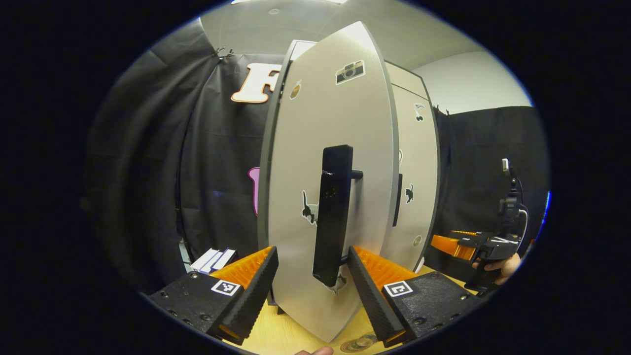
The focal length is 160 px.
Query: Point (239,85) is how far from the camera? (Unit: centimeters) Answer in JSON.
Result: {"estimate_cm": 58.1}
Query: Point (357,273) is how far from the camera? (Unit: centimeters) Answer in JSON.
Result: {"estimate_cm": 10.2}
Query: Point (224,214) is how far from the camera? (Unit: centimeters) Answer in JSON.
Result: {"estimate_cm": 60.2}
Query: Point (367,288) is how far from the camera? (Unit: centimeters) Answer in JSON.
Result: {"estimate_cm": 7.5}
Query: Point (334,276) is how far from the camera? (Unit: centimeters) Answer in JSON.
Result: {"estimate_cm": 12.2}
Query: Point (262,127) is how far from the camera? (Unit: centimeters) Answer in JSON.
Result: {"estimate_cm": 63.7}
